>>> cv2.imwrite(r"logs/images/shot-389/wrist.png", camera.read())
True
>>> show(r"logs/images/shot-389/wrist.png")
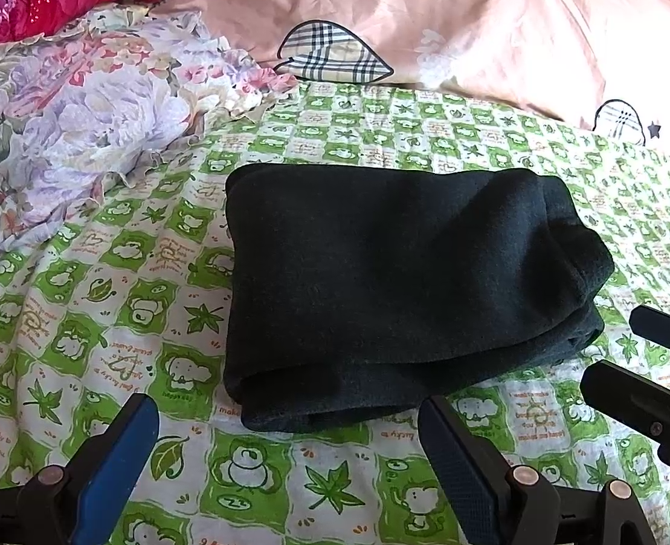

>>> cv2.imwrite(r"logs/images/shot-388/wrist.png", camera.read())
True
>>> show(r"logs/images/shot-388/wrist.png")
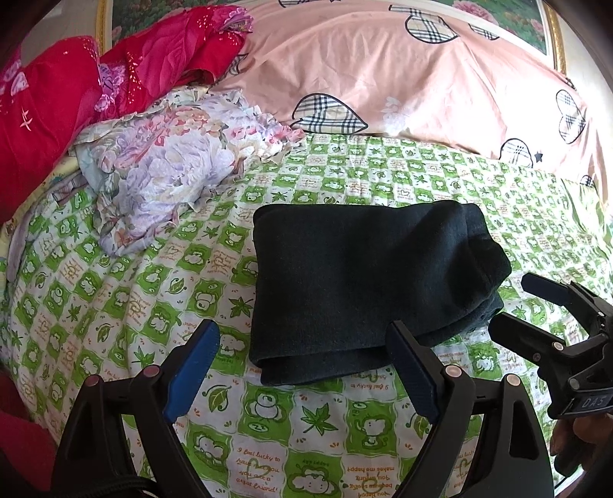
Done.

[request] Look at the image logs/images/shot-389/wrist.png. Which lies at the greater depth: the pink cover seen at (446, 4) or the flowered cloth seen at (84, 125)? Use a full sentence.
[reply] In terms of distance to the camera, between the pink cover seen at (446, 4) and the flowered cloth seen at (84, 125) the larger belongs to the pink cover.
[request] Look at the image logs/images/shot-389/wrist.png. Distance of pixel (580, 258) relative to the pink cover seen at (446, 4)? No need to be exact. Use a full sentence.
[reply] Measured in 3D, the distance from the pink cover seen at (446, 4) to pixel (580, 258) is 467 mm.
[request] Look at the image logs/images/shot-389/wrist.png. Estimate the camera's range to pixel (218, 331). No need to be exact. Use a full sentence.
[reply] The depth of pixel (218, 331) is 212 mm.
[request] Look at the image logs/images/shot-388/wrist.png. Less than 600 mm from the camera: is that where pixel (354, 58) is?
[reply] yes
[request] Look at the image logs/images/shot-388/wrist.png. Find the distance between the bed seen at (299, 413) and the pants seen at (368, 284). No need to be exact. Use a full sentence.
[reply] From the bed seen at (299, 413) to the pants seen at (368, 284) it is 110 mm.
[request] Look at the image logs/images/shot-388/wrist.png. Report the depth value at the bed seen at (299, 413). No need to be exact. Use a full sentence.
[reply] The camera sees the bed seen at (299, 413) at a depth of 144 mm.
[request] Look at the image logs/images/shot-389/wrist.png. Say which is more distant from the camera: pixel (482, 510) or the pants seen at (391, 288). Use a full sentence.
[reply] Of pixel (482, 510) and the pants seen at (391, 288), the more distant from the viewpoint is the pants seen at (391, 288).
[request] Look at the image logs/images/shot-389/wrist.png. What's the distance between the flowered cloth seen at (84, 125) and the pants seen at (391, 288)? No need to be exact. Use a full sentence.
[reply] The pants seen at (391, 288) lie at a distance from the flowered cloth seen at (84, 125) of about 330 mm.
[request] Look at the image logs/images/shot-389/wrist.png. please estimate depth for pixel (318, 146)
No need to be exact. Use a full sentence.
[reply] From the lens, pixel (318, 146) is about 396 mm away.
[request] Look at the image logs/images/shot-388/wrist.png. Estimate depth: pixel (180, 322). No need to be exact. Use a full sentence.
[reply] The camera is separated from pixel (180, 322) by 203 mm.
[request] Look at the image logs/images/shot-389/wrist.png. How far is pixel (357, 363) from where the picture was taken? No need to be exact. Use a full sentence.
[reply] The camera depth at pixel (357, 363) is 148 mm.
